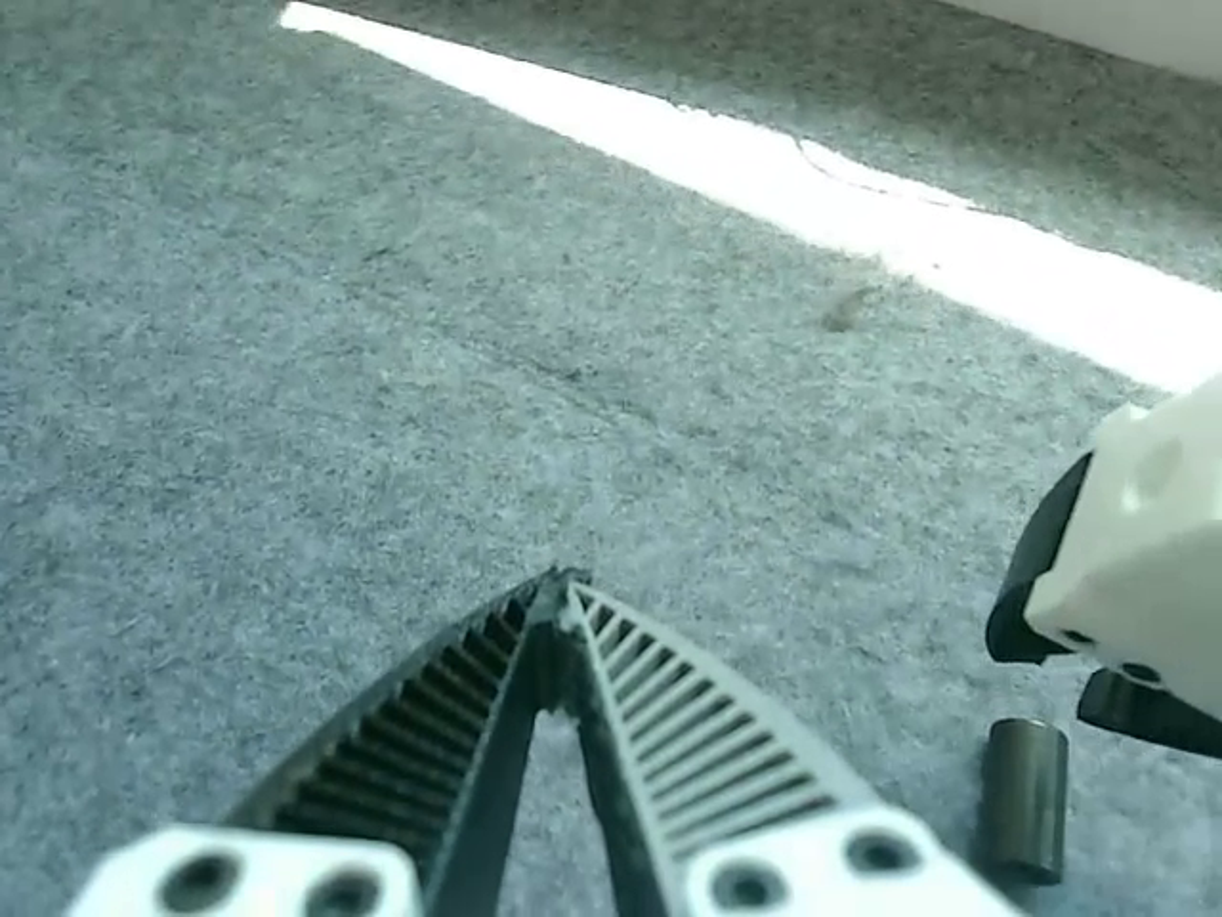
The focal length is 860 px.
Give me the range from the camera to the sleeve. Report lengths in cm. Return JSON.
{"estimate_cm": 20.0}
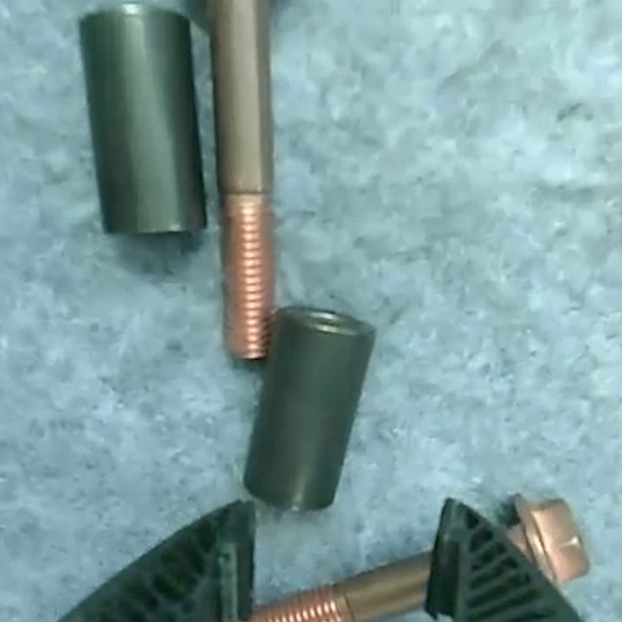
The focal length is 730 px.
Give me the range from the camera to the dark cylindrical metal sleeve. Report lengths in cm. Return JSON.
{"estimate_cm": 12.6}
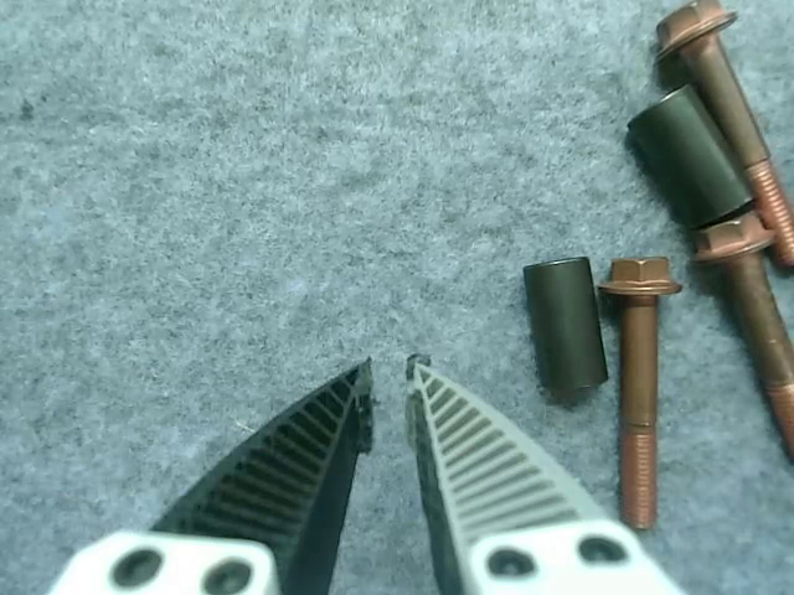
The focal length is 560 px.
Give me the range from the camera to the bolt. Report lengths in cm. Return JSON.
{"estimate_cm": 15.0}
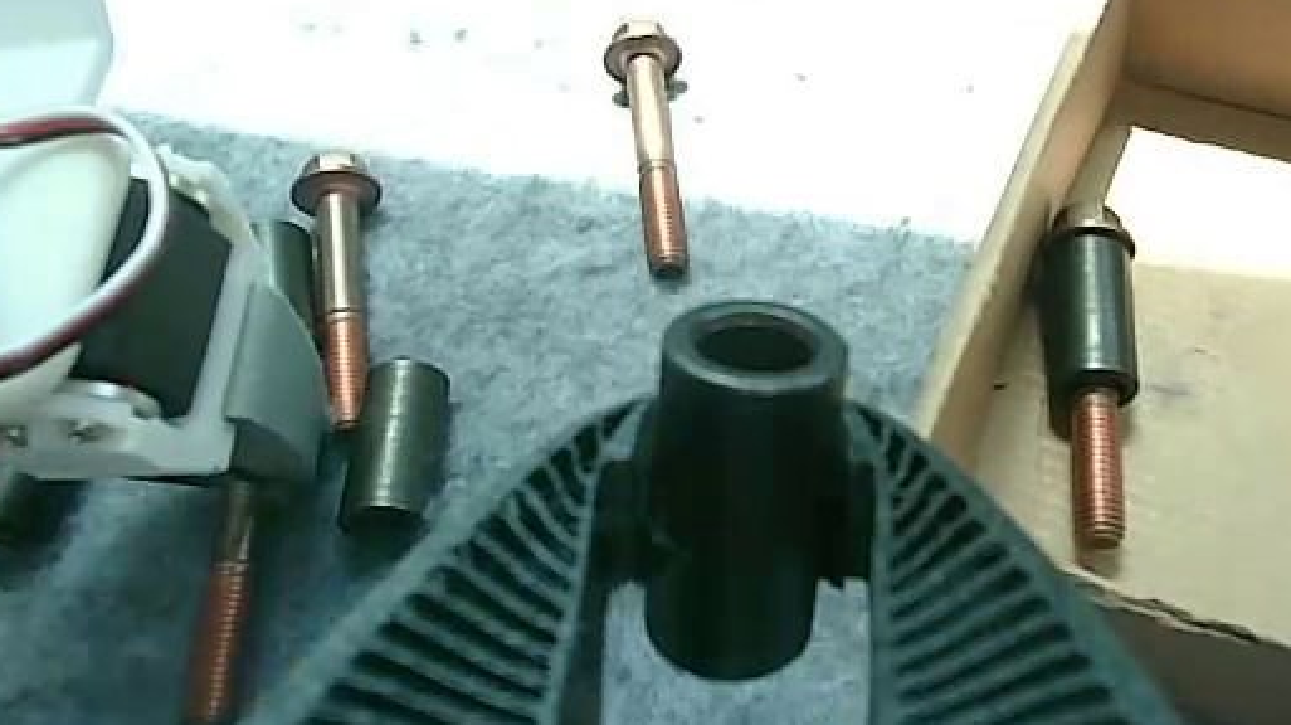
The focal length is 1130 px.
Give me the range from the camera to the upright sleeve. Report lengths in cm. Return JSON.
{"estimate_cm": 10.7}
